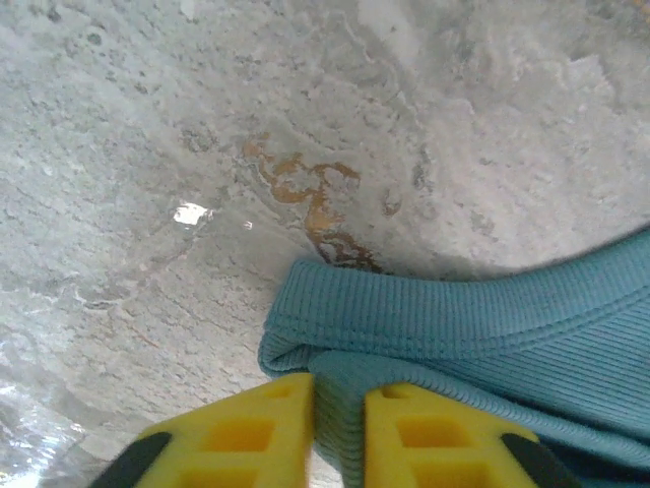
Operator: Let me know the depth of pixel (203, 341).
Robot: 11.9cm
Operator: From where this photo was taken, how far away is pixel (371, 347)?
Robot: 9.6cm
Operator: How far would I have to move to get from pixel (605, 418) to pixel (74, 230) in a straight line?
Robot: 15.7cm
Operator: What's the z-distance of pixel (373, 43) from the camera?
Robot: 8.1cm
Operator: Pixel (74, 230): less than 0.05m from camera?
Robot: no
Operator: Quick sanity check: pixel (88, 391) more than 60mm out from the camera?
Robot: yes
